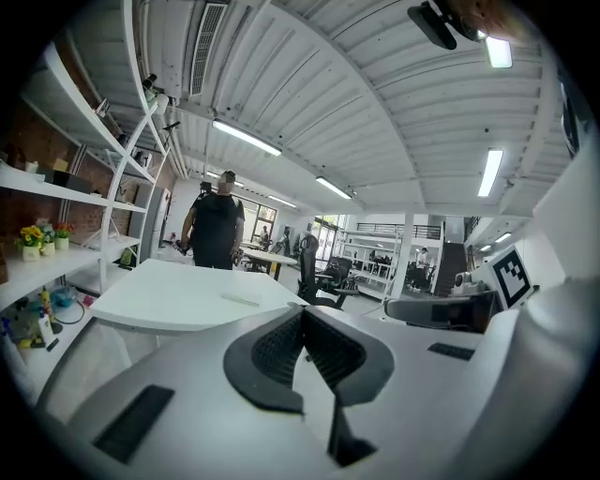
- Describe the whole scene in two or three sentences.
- This is a wide fisheye view of a bright indoor workspace with a white ridged ceiling and long strip lights. A white table stands in front of the gripper, with white shelves holding small potted flowers and other items on the left. A person in dark clothes stands beyond the table, and there are office chairs, more shelving and a staircase further back.
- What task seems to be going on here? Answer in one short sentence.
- No clear task is visible, as the gripper is just facing a nearly empty white table.
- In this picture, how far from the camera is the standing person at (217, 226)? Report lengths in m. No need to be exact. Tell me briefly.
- About 1.3 m from the camera.
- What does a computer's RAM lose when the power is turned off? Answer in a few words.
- The data stored in it
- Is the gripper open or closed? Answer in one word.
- Open
